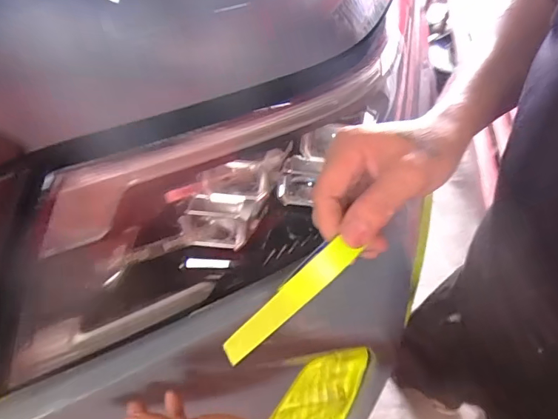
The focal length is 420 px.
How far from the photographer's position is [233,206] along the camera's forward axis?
39.2 centimetres

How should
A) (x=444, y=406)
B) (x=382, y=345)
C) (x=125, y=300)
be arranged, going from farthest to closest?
(x=444, y=406)
(x=382, y=345)
(x=125, y=300)

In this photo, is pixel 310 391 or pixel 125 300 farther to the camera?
pixel 310 391

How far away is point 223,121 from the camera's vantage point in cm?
33.4

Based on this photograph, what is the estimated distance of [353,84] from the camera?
1.258 feet

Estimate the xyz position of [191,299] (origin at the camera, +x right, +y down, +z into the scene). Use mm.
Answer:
(-82, 84, 396)

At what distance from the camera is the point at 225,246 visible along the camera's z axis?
409 mm

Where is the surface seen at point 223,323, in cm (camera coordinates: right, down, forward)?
(-5.5, 11.3, 42.2)

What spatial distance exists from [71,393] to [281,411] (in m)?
0.26

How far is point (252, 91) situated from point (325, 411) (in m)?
0.42

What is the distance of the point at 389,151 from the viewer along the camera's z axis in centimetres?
28.3

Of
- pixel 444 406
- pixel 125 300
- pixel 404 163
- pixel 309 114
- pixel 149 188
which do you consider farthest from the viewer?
pixel 444 406

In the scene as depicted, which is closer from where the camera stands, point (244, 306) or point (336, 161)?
point (336, 161)

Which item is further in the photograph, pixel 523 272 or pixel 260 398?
pixel 260 398

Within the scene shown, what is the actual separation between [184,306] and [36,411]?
15.5 cm

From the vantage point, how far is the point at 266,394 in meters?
0.48

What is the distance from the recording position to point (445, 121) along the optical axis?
310 millimetres

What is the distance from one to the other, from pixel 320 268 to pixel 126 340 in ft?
0.69

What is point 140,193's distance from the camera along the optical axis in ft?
1.06

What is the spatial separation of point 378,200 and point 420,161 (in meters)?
0.04

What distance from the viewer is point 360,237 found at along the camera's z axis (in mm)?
273

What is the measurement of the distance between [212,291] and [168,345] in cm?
6.9

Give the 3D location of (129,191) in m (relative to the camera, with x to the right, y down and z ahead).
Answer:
(-0.112, -0.014, 0.315)
